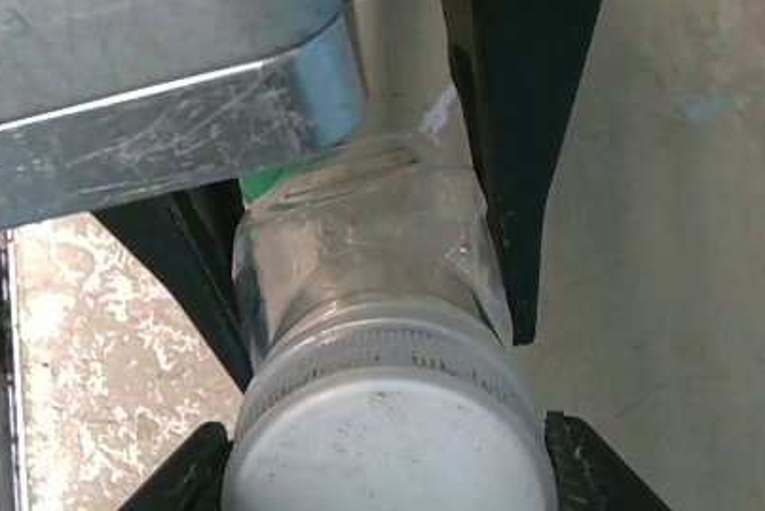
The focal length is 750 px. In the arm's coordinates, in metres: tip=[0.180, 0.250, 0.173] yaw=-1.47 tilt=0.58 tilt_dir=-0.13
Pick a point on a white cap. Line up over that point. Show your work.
White cap: pixel (388, 502)
Spot straight below the gripper: (393, 458)
Error right in the picture ≈ -0.003 m
Error up in the picture ≈ -0.001 m
Picture right, in the arm's axes = (cos(yaw), sin(yaw)) = (cos(-1.47), sin(-1.47)) = (0.101, -0.995)
Picture up, in the arm's axes = (-sin(yaw), cos(yaw)) = (0.995, 0.101)
Move = error right × picture right + error up × picture up = -0.003 × (0.101, -0.995) + (-0.001) × (0.995, 0.101) = (-0.001, 0.003) m
Target = tip + move = (0.180, 0.250) + (-0.001, 0.003) = (0.179, 0.253) m
Distance to move = √((-0.001)² + 0.003²) = 0.003 m
Lined up already (within 0.02 m)? 0.003 < 0.02, so yes
